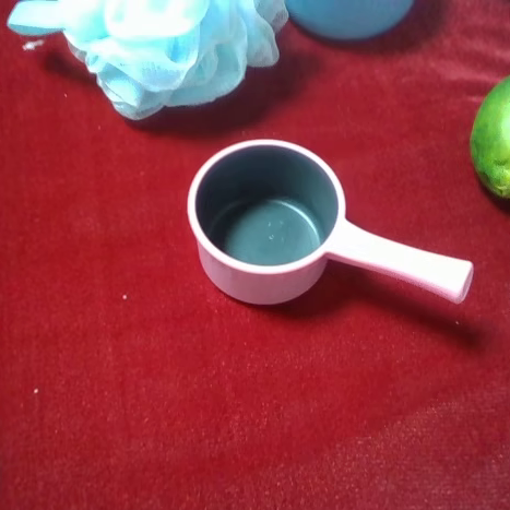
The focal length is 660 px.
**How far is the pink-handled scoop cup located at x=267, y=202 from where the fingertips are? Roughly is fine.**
~0.31 m

